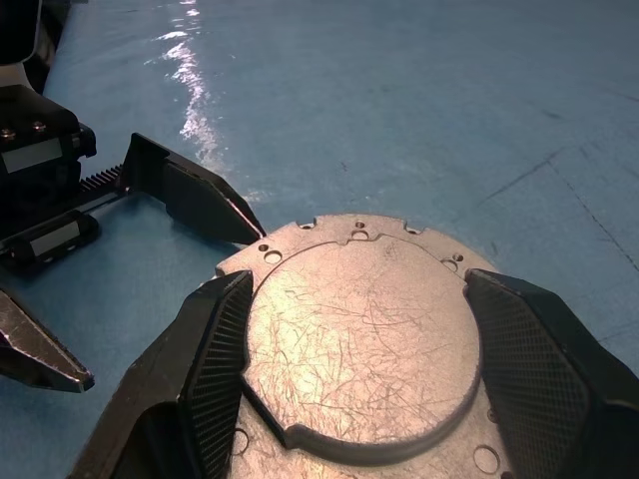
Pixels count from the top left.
From where this photo was taken, how far away is the spot at (160, 375), in millimetres?
Answer:
Around 65 millimeters.
Which one is more distant from the lens: the spot at (468, 288) or the spot at (168, 109)?
Answer:
The spot at (168, 109).
When you look at this photo, can you tell me which of the two, the spot at (383, 101) or the spot at (576, 299), is positioned farther away from the camera that took it?
Answer:
The spot at (383, 101).
If I'm looking through this camera, how far away is the spot at (501, 421), in millimetres?
Answer:
Around 82 millimeters.
